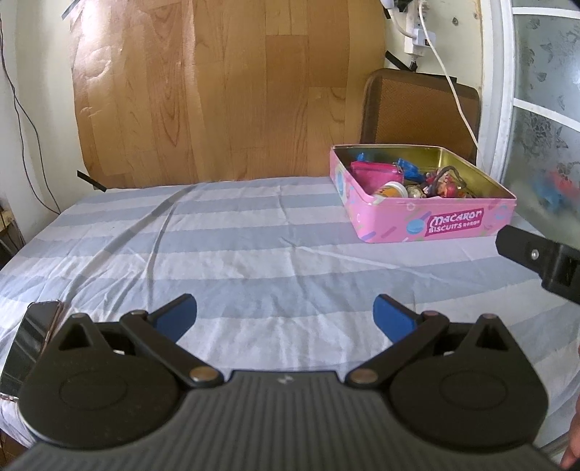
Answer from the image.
- Estimate the camera's range to the point at column 375, row 148.
- About 58.1 cm.
- Tell me if the point at column 159, row 181 is farther away than the point at column 121, row 46. (Y/N)
- Y
- distance camera the point at column 253, row 189
- It's about 55.3 cm away.
- How far does the camera sit from the point at column 200, row 226?
- Its depth is about 42.4 cm.
